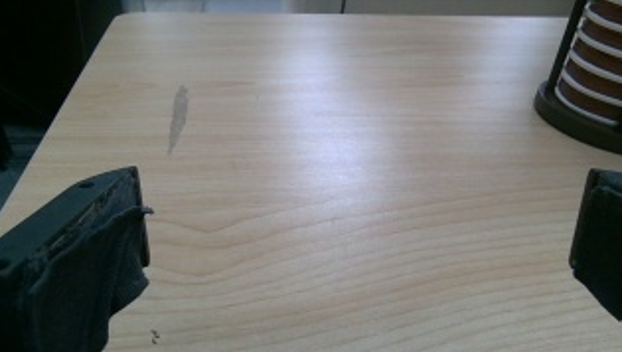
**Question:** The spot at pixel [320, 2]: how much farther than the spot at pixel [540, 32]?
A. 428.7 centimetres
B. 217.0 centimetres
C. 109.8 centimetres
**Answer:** C.

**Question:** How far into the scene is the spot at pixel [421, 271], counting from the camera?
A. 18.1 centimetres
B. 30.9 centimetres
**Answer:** A.

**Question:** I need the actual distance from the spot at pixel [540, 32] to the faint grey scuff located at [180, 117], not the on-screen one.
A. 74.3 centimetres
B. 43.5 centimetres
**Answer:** B.

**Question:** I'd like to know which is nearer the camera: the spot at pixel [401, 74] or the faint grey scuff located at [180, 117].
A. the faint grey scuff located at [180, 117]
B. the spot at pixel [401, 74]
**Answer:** A.

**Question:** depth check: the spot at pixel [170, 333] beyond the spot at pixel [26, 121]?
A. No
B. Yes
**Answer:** A.

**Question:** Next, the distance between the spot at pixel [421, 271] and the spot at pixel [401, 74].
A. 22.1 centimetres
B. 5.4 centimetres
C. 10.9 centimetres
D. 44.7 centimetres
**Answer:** A.

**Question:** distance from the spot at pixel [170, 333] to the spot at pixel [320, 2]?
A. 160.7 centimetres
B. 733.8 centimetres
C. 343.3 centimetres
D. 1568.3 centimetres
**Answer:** A.

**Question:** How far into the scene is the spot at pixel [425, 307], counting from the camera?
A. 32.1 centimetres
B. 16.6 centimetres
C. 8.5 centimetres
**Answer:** B.

